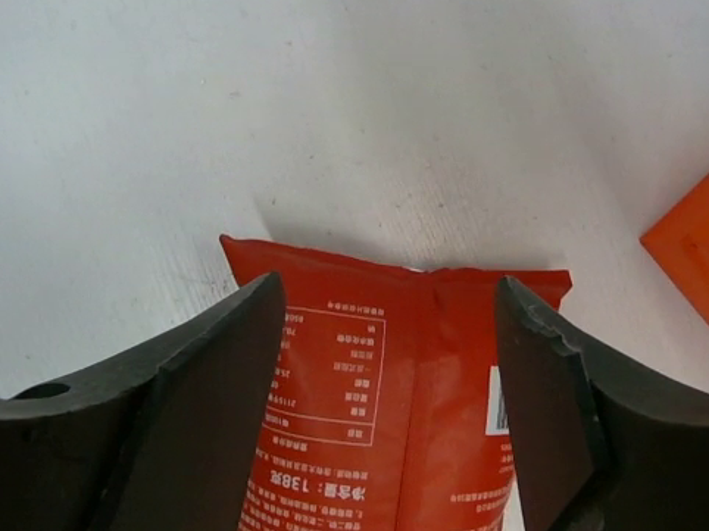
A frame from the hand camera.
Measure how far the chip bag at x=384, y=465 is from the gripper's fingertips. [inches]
around 5.6 in
